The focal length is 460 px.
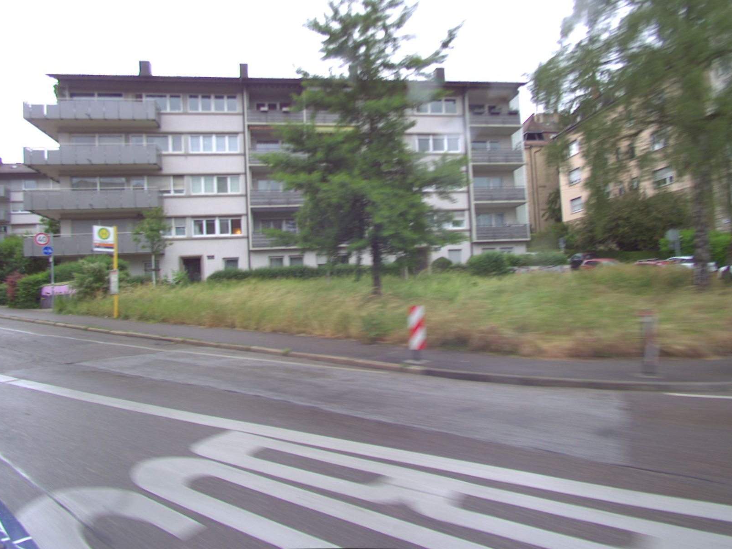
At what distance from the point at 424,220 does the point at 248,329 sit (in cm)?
742

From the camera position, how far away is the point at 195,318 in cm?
1282

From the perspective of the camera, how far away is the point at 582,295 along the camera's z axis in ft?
40.3

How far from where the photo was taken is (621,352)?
783 cm

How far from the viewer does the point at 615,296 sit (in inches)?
465

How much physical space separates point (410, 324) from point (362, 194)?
5486 millimetres

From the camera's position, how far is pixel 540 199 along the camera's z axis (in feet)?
219

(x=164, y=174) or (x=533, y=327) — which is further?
(x=164, y=174)

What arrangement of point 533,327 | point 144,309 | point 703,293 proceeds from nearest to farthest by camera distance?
1. point 533,327
2. point 703,293
3. point 144,309

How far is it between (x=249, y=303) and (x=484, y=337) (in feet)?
23.0

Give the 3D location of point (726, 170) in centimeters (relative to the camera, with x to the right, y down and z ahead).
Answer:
(1360, -383, 1783)

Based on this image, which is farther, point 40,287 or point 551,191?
point 551,191

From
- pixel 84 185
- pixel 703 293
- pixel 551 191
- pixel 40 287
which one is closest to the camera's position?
pixel 703 293

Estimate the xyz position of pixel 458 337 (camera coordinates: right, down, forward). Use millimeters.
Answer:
(1789, 1192, 8961)

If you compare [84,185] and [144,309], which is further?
[84,185]

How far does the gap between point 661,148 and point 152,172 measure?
28738 mm

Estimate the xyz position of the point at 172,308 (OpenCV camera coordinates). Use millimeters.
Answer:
(-6335, 1066, 14670)

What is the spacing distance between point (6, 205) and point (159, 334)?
60179 millimetres

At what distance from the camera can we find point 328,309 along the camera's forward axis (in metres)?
11.3

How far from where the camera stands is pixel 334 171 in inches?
520

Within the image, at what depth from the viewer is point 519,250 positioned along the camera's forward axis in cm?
3463

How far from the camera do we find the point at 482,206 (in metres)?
35.6

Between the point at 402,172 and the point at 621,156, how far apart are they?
20.9ft
